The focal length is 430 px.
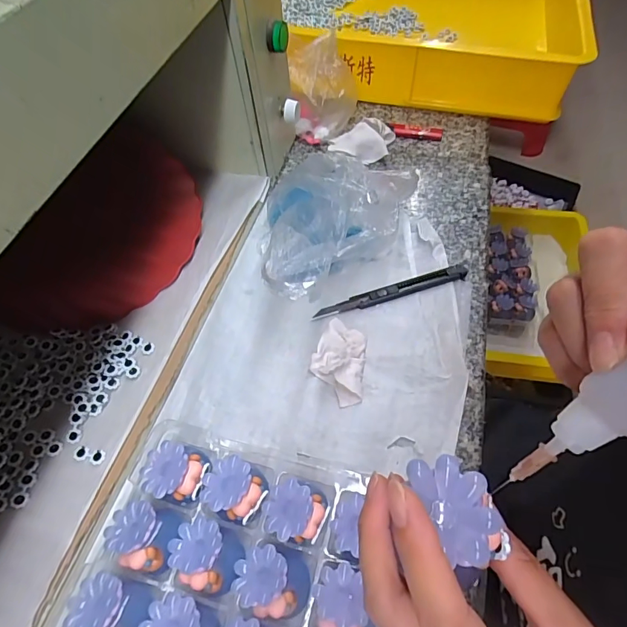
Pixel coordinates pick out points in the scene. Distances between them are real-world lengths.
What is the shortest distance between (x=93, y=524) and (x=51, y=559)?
0.107 ft

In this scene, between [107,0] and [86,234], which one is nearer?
[107,0]

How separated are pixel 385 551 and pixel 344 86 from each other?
1.960ft

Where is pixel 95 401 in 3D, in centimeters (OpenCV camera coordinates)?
(-18.8, 7.7, 37.7)

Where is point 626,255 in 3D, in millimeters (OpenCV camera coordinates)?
(106, -20, 142)

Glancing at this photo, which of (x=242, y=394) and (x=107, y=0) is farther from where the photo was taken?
(x=242, y=394)

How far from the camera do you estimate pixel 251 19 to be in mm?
407

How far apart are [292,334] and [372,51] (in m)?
0.440

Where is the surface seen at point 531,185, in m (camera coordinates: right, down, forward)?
(0.950, -0.555, 1.841)

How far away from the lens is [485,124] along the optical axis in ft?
2.105

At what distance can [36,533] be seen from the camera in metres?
0.327

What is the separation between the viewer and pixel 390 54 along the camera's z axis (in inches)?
23.87

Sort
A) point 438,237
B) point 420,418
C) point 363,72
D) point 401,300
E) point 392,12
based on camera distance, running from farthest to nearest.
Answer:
point 392,12
point 363,72
point 438,237
point 401,300
point 420,418

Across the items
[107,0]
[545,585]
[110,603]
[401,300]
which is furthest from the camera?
[401,300]

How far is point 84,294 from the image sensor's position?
0.408m

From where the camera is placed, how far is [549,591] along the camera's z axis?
0.155 meters

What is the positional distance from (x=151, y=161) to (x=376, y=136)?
0.299m

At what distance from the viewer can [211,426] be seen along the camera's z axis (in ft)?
1.232

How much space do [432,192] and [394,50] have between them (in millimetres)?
223

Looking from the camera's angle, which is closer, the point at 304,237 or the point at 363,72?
the point at 304,237

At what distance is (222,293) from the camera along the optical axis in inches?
17.83

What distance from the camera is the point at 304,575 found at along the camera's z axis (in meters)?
0.290

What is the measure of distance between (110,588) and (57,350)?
0.224 meters
